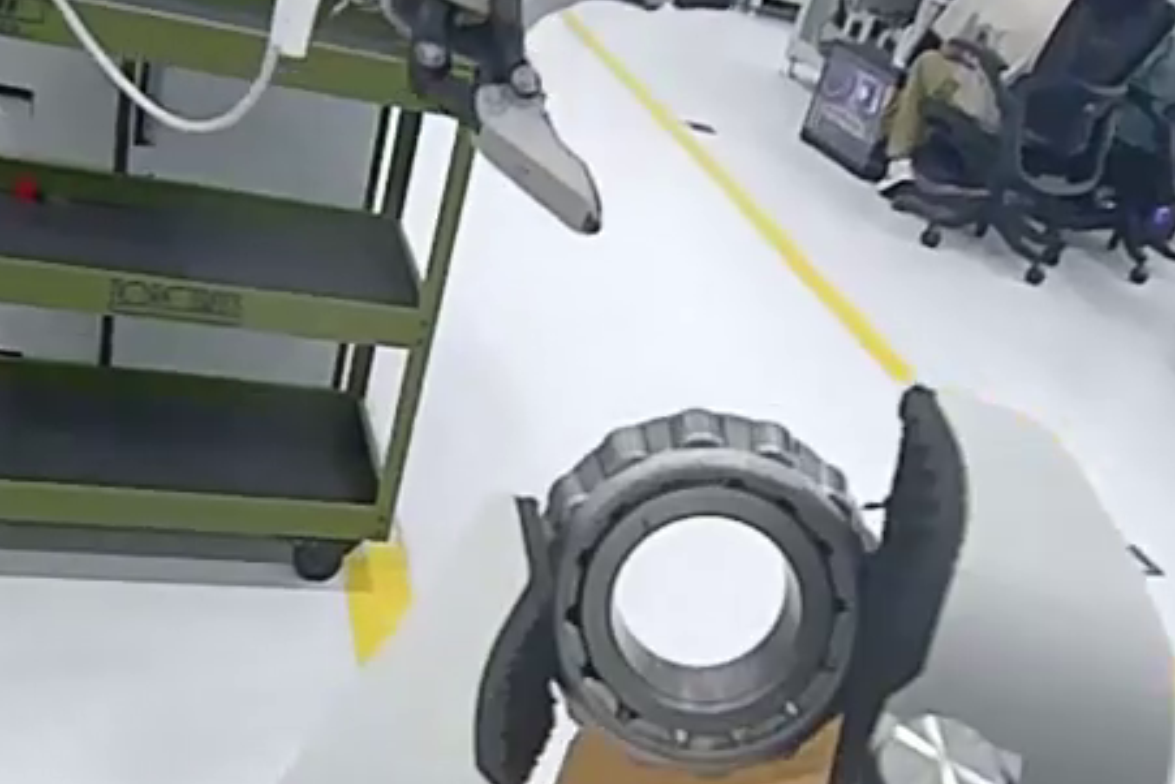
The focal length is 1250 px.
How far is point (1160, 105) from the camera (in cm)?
337.6
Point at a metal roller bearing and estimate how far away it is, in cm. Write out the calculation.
Pixel: (657, 470)
Edge pixels: (704, 412), (704, 767)
Apparent size = 767 - 412 = 355 px
Real size ~ 3.7 cm
Depth = focal length * real size / apparent size = 1250 * 3.7 / 355 = 13.0 cm
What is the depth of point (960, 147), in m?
3.506
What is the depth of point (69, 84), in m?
1.579
